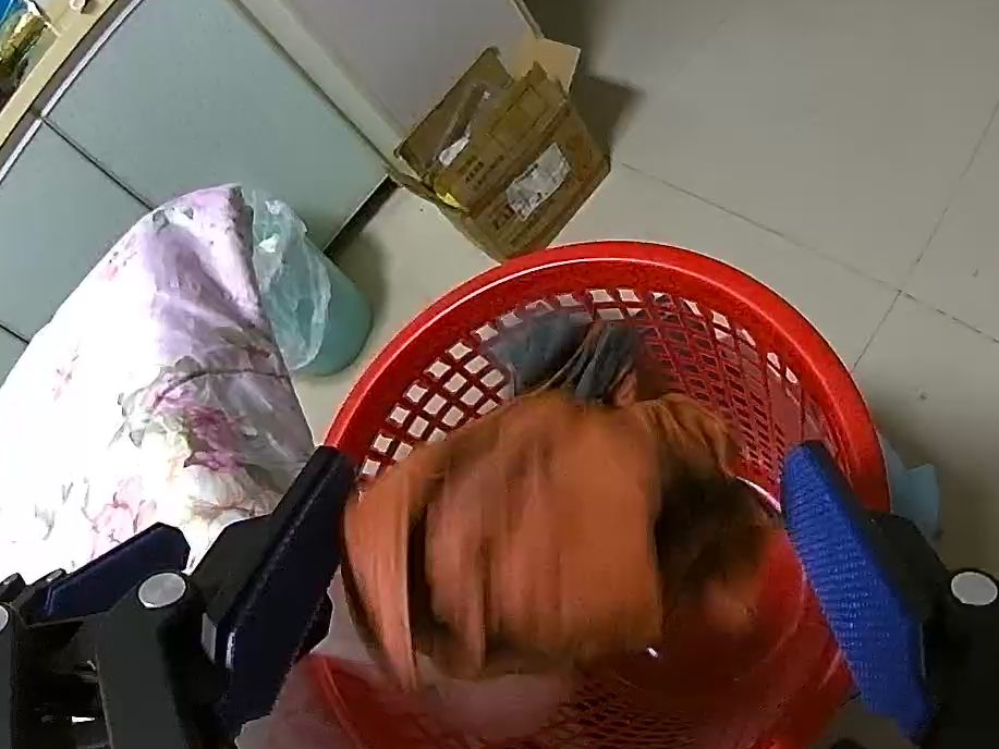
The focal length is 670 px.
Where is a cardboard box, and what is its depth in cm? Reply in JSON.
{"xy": [506, 151], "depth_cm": 103.6}
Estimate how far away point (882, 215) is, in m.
0.93
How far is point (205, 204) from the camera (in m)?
0.45
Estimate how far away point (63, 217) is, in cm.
94.5
